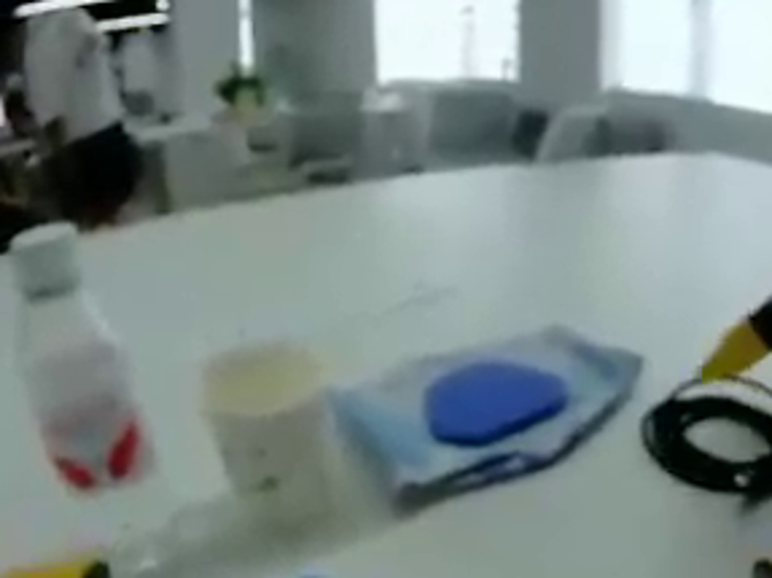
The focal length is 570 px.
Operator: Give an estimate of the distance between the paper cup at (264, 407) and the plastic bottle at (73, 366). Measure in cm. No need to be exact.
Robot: Around 9 cm, point to point.
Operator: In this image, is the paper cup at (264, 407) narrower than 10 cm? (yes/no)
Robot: Yes.
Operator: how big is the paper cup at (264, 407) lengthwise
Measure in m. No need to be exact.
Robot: That's around 0.10 m.
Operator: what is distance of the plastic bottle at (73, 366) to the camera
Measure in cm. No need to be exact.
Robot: Maybe 20 cm.
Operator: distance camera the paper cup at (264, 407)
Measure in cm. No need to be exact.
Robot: 26 cm, roughly.
